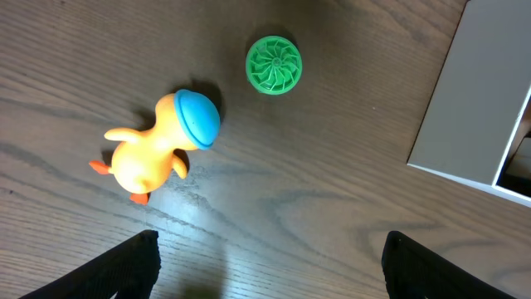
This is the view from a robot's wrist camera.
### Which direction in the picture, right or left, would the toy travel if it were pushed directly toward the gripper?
Right

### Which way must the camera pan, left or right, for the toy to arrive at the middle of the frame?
Left

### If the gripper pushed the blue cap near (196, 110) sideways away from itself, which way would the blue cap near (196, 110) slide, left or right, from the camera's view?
Left

